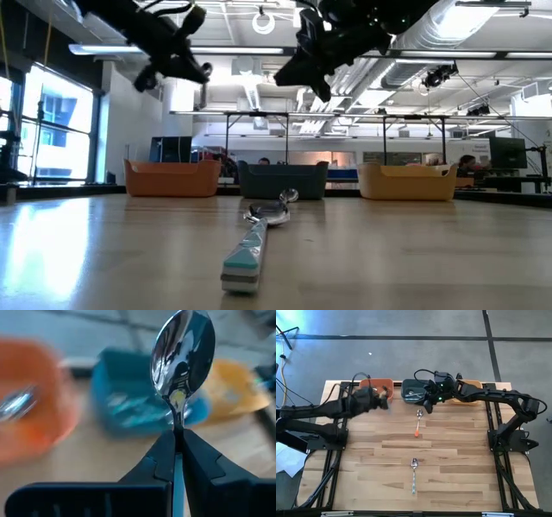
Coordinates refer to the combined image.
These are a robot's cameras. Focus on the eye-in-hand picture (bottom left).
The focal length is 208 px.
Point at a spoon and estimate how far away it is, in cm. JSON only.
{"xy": [183, 346], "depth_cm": 10.6}
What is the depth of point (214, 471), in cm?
6.3
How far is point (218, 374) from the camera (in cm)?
58.7
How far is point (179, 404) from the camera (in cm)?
10.7
